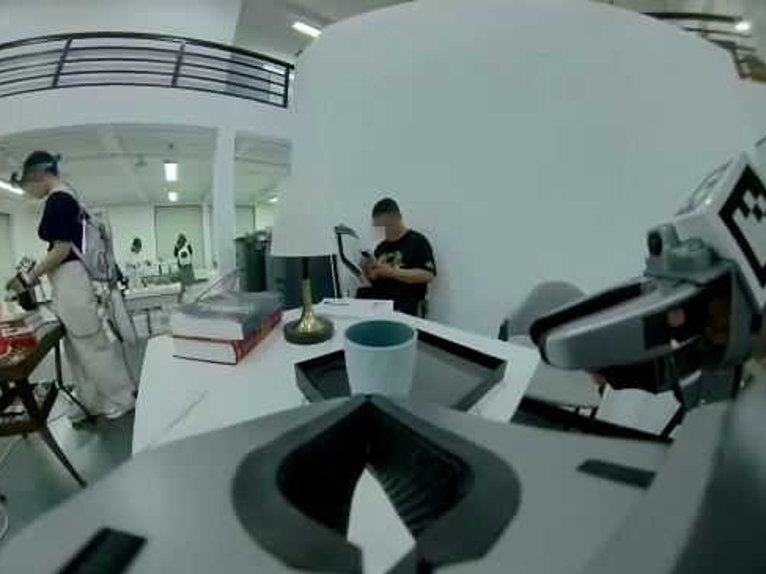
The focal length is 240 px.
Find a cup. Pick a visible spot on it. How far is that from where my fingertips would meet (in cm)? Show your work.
Where the fingertips would meet: at (378, 386), depth ~ 11.0 cm
Cup: at (379, 356), depth ~ 21.4 cm
Ahead = object depth - fingertip depth = 21.4 - 11.0 = 10.4 cm
Right of the fingertips ~ 0.9 cm
Down from the fingertips ~ 2.0 cm
Total distance = sqrt(ahead**2 + right**2 + down**2) = sqrt(10.4**2 + 0.9**2 + 2.0**2) = 10.6 cm
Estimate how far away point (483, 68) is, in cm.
109.1
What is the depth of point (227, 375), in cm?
39.5
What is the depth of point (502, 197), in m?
1.182
